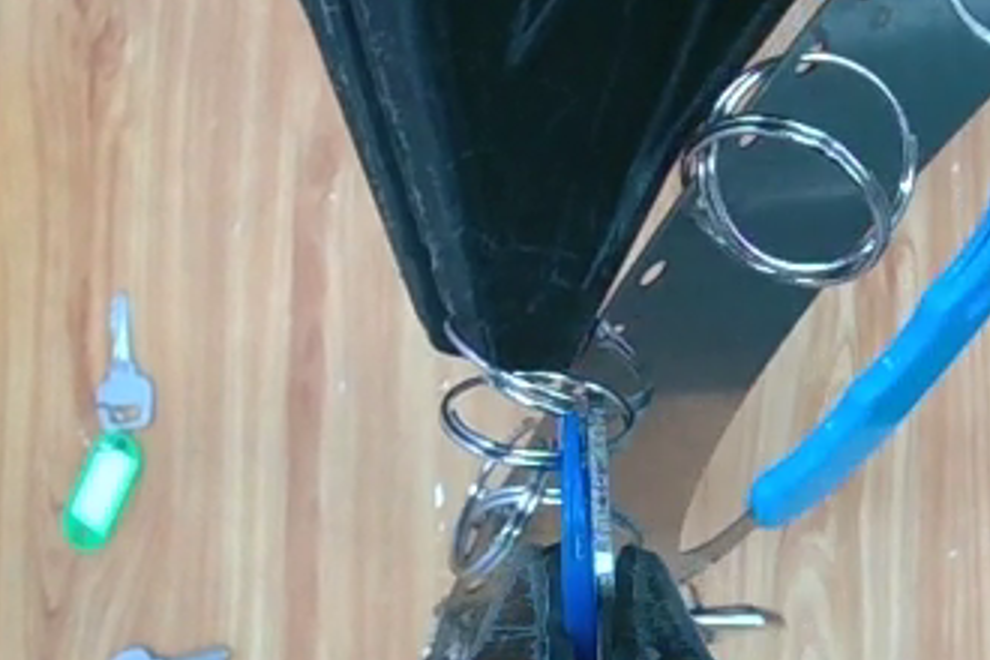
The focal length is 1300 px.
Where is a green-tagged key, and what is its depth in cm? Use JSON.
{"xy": [112, 469], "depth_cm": 48.7}
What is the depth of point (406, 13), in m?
0.113
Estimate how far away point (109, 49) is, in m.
0.501
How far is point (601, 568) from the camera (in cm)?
13.1
